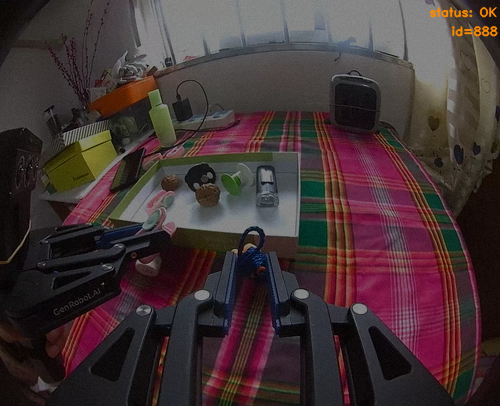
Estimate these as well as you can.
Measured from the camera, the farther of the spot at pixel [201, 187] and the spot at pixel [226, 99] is the spot at pixel [226, 99].
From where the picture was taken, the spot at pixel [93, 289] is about 7.0 cm away.
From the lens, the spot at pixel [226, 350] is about 12.5 cm away.
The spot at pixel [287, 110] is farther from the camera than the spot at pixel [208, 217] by 33.9 cm.
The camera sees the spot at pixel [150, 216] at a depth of 15.2 cm.
